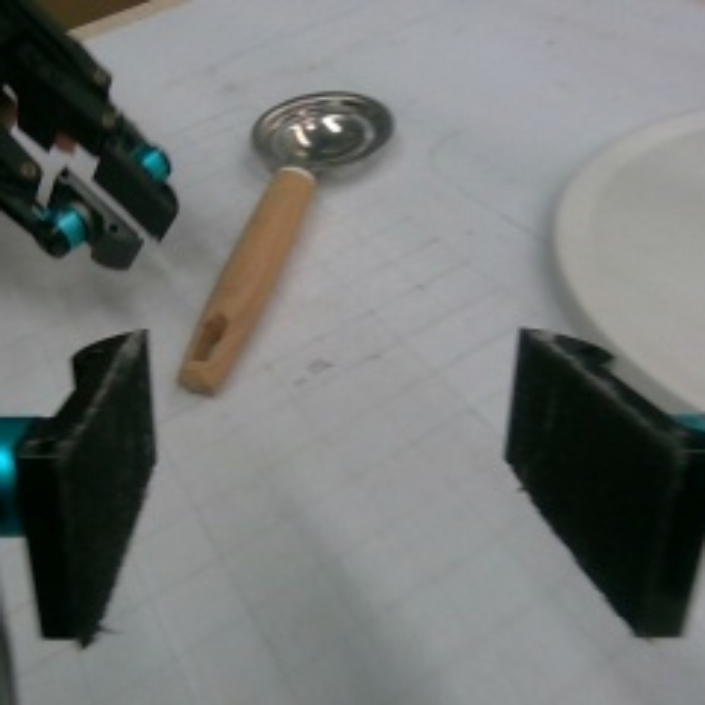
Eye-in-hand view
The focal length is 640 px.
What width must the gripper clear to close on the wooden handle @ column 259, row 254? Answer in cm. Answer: approximately 2.1 cm
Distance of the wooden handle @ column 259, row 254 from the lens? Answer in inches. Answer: approximately 10.3 in
